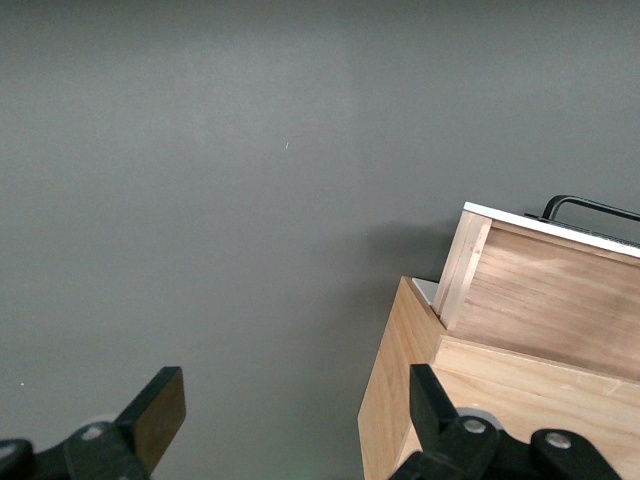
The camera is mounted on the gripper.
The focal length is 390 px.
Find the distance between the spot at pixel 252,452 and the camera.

662 millimetres

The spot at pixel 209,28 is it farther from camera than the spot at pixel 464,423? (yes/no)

Yes

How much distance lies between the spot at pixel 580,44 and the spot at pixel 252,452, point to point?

790 millimetres

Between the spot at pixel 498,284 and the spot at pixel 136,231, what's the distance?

502 millimetres

